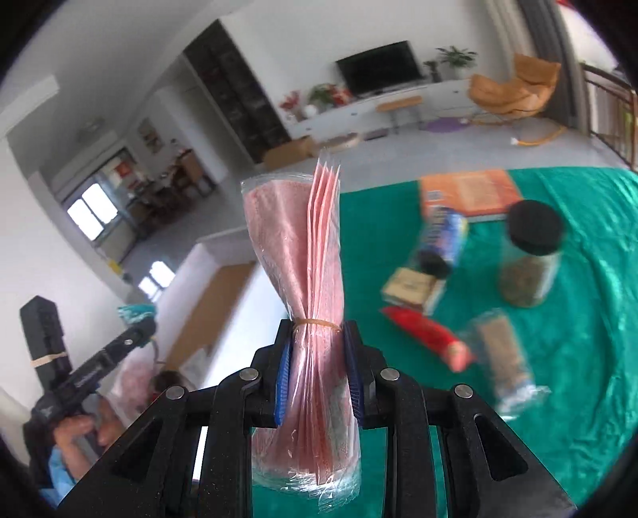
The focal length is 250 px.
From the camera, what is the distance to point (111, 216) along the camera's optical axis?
12.326 ft

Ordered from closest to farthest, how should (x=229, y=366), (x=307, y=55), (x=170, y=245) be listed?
(x=229, y=366) → (x=307, y=55) → (x=170, y=245)

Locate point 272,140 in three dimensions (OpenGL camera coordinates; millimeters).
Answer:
(-589, 1682, -3036)

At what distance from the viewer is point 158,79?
8.701 feet

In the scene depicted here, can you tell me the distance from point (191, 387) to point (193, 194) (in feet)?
14.53

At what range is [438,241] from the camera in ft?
1.05

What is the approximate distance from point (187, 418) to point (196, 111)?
4942 mm

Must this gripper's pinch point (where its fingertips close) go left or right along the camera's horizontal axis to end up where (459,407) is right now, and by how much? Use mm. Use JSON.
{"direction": "right", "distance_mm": 42}

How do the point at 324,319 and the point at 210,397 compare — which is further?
the point at 324,319

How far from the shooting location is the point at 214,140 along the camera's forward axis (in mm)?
3918

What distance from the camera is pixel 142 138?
366.1 centimetres

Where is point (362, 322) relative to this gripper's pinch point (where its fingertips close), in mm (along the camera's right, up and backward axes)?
(67, -51, -221)

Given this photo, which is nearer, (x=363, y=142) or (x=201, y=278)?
(x=201, y=278)

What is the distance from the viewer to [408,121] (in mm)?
2194

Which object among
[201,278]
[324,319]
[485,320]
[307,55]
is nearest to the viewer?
[324,319]

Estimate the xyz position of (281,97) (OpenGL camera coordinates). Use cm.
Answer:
(-42.5, 208.7, -255.7)

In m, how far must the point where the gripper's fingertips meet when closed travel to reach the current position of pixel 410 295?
0.23

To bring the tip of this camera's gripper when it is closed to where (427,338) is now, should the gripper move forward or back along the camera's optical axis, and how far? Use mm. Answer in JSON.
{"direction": "forward", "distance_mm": 139}

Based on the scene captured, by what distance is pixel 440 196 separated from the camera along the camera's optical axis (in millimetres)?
423

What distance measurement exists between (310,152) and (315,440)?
2.93 meters

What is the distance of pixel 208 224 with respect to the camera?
2767 mm

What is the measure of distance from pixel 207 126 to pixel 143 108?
4.744 ft

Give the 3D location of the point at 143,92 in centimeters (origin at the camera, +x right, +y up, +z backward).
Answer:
(-316.1, 314.6, -283.2)

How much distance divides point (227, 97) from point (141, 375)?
3.50 meters

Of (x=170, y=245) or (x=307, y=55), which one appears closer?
(x=307, y=55)

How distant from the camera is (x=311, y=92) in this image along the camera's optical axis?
2.46m

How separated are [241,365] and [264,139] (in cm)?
335.7
